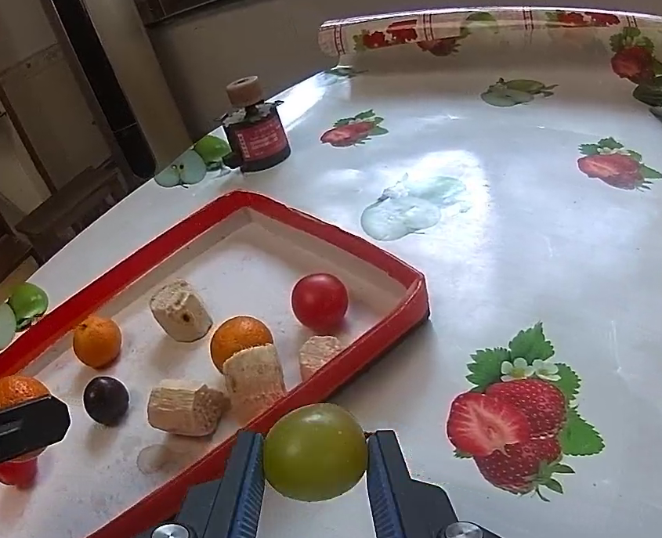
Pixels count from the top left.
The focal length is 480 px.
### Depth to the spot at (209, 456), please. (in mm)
Approximately 188 millimetres.

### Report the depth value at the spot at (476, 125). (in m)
That's 0.450 metres.

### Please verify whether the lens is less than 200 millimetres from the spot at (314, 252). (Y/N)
N

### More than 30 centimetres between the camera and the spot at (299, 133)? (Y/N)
Y

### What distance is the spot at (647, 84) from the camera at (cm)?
It's 43.1 centimetres away.

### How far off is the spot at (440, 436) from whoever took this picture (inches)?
Its depth is about 8.2 inches.

